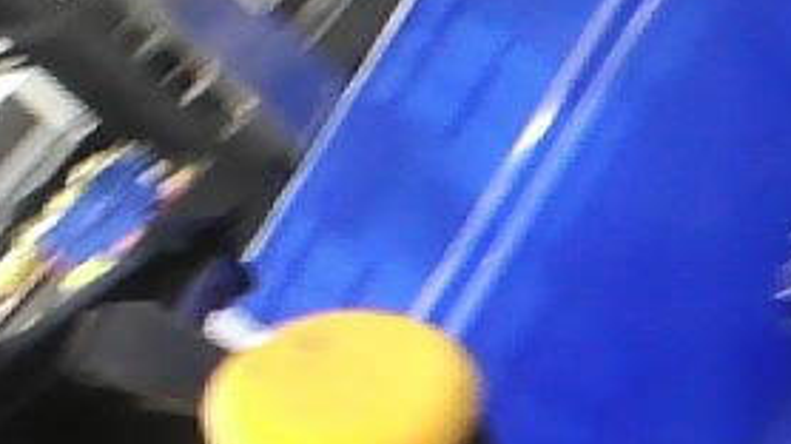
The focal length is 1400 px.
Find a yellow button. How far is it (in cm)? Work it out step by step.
Position in the image: (351, 408)
Edge pixels: (203, 408), (479, 408)
Size in the image = 479 − 203 = 276 px
True size ≈ 3.9 cm
Distance from the camera = focal length × true size ÷ size in the image = 1400 × 3.9 ÷ 276 = 19.8 cm
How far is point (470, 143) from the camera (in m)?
1.079
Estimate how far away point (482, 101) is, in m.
1.075
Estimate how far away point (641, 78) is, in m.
0.611
